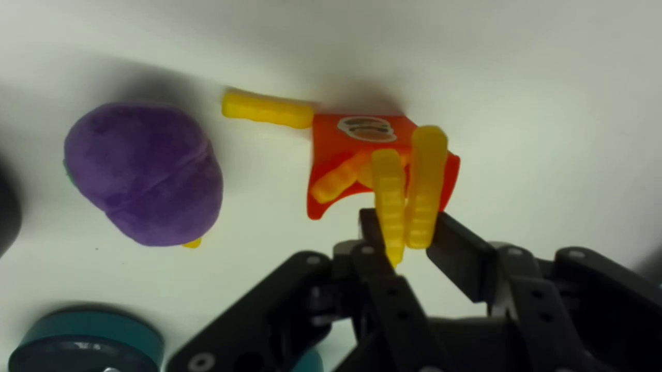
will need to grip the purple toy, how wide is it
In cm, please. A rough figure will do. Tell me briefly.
The purple toy: about 8 cm.
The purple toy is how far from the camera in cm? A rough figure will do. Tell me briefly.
It's about 18 cm away.
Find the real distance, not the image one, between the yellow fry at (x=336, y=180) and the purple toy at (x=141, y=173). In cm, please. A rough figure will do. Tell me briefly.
About 9 cm apart.
